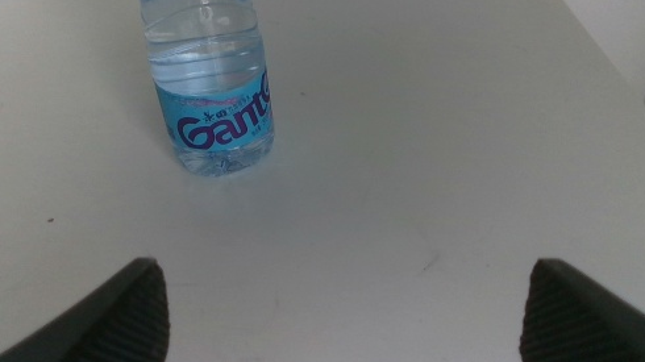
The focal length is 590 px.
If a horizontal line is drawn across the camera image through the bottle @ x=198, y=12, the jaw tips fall below it.
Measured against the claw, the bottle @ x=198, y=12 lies left.
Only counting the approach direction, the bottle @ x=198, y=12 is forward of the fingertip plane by 21.6 cm.
